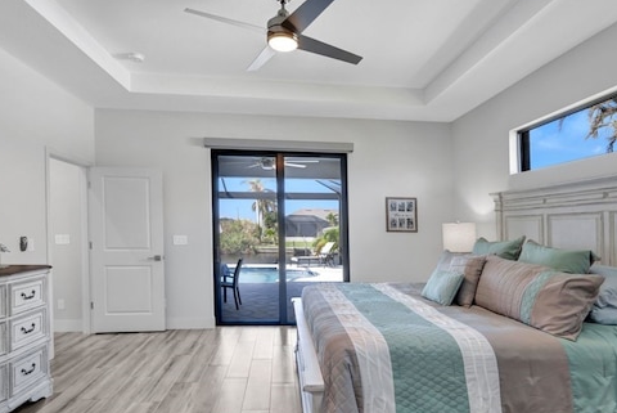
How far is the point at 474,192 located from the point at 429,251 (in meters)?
0.99

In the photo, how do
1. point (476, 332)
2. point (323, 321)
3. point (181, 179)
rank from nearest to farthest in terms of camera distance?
1. point (476, 332)
2. point (323, 321)
3. point (181, 179)

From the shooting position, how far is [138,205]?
4.28 meters

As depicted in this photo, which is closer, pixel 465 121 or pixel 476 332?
pixel 476 332

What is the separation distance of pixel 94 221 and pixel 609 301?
4834mm

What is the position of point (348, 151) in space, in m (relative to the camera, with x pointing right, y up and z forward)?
(0.53, 0.70, 4.63)

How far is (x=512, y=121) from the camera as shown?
3.64m

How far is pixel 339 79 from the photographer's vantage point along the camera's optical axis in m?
4.00

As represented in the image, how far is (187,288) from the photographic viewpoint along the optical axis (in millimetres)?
4389

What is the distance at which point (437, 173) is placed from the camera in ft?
15.9

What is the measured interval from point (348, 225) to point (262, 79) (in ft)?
6.80

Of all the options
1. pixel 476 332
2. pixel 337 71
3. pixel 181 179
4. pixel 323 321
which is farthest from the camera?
pixel 181 179

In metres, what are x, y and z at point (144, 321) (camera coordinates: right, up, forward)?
(-1.97, -1.39, 4.20)

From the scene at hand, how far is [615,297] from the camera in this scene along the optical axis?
6.37 ft

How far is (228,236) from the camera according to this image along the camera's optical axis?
4688mm

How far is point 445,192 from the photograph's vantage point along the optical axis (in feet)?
15.8

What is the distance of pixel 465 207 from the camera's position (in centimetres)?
448

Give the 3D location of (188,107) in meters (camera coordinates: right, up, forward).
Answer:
(-1.42, 1.16, 4.30)

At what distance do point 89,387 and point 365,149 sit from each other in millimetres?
3884

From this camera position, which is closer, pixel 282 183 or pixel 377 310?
pixel 377 310

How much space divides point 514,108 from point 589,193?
1380 mm

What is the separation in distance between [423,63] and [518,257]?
2.11 metres

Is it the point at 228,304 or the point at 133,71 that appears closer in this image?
the point at 133,71
